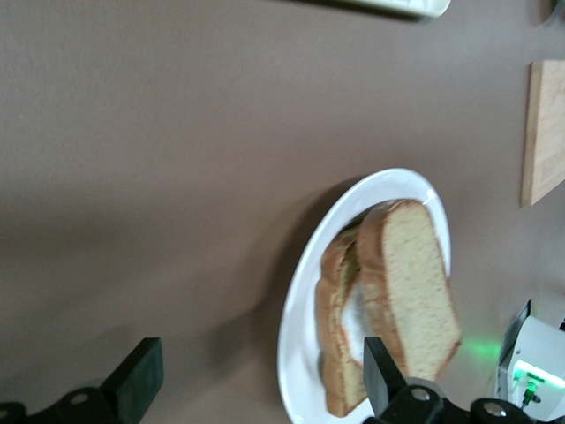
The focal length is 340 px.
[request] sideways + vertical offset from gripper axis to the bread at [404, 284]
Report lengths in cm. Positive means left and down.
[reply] -9.3, -0.8
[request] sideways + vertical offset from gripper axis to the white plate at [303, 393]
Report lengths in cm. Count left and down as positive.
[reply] -2.3, 7.0
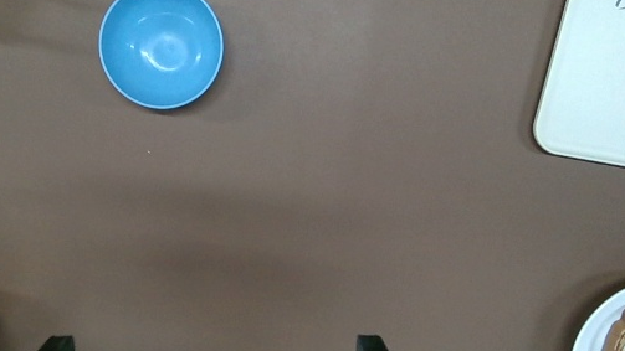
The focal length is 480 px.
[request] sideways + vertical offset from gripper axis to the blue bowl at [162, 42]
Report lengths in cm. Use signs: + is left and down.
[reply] 8.8, -16.9
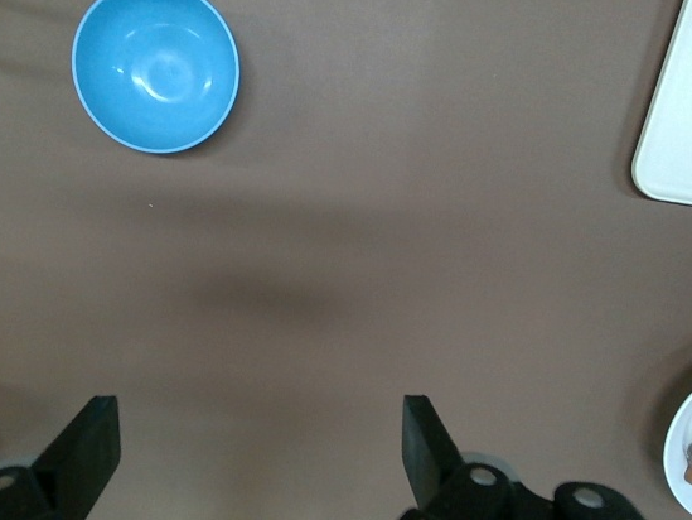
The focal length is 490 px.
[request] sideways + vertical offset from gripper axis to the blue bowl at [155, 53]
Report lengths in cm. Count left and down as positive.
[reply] 10.9, -18.6
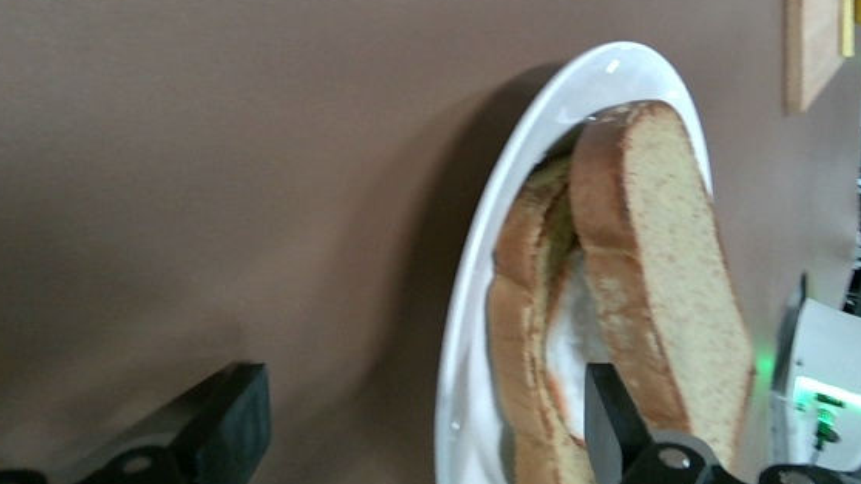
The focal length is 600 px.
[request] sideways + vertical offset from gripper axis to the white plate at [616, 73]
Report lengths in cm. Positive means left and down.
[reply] -6.8, -8.8
